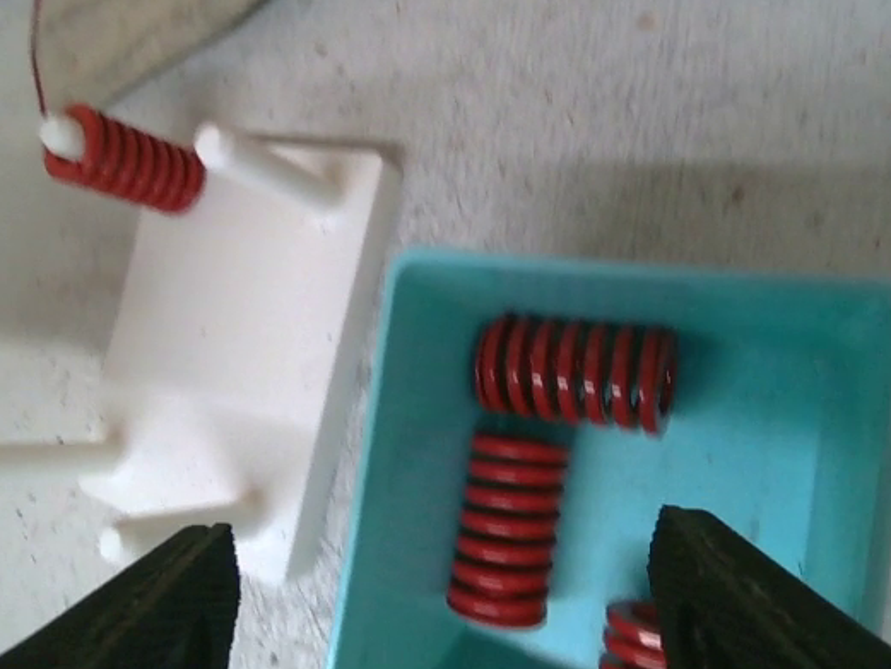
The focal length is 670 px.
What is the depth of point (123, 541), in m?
0.186
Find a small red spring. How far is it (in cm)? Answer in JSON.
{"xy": [132, 166], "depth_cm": 24.4}
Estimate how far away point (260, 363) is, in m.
0.248
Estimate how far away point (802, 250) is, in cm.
18.4
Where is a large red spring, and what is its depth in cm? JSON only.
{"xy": [501, 577], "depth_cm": 18.8}
